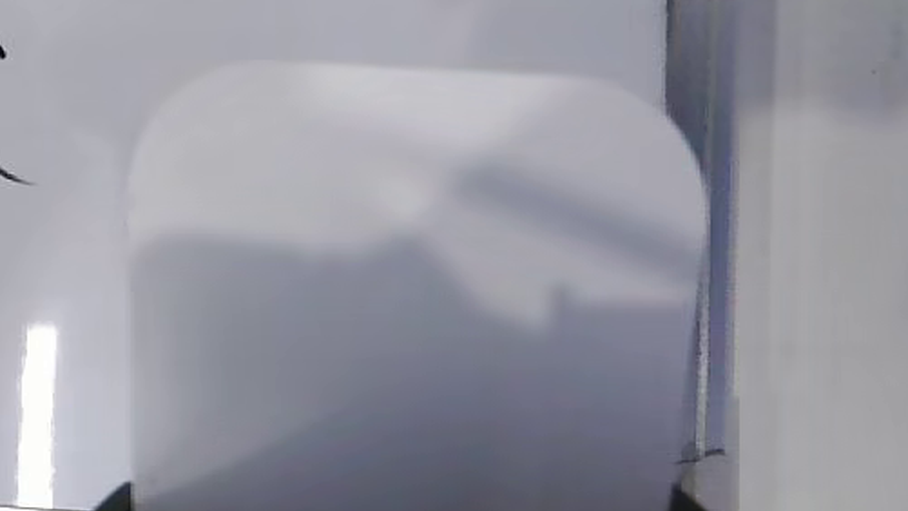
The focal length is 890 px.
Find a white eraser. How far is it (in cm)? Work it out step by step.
Position in the image: (410, 397)
Opposite edges: (136, 438), (680, 438)
Apparent size = 680 - 136 = 544 px
Physical size: about 6.2 cm
Depth = focal length * physical size / apparent size = 890 * 6.2 / 544 = 10.1 cm
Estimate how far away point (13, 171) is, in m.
0.295
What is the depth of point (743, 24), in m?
0.252
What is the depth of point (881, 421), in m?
0.245
